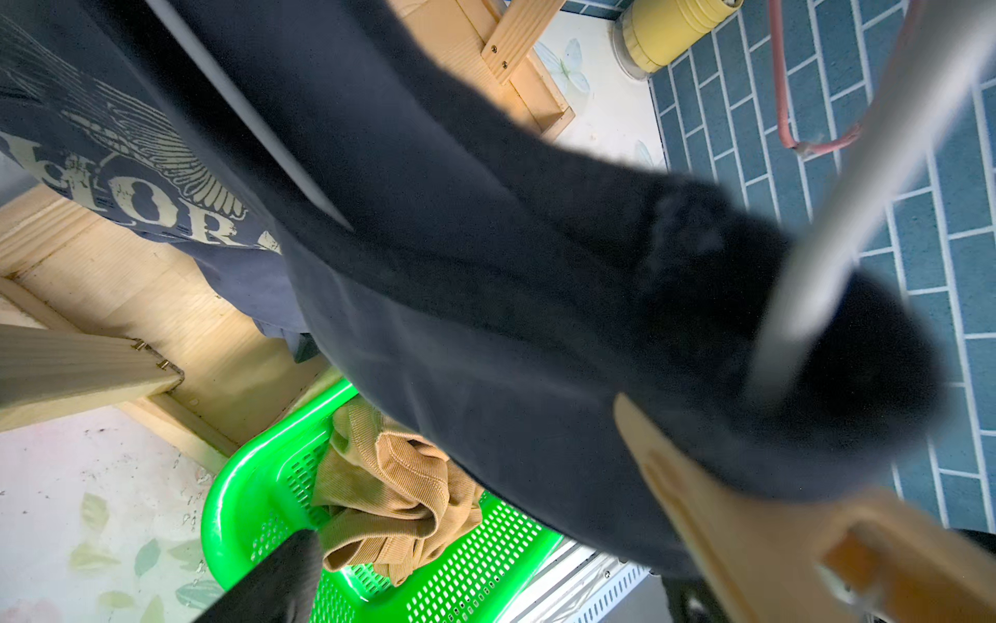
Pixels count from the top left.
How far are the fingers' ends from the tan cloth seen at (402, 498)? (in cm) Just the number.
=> 25.0
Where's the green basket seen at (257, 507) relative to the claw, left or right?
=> left
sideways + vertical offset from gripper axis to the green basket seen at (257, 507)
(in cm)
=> left by 19.6 and down by 17.0
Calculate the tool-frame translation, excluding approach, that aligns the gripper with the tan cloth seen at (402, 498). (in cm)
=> left by 7.6 and down by 17.9
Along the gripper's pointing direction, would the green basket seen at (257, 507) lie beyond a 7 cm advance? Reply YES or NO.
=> YES
